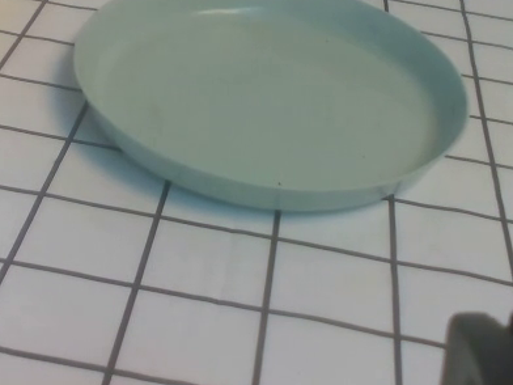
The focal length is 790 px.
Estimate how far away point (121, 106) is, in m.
0.39
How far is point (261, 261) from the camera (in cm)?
32.3
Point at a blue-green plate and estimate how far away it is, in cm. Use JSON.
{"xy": [268, 87], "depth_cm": 41.0}
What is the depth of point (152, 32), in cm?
43.5
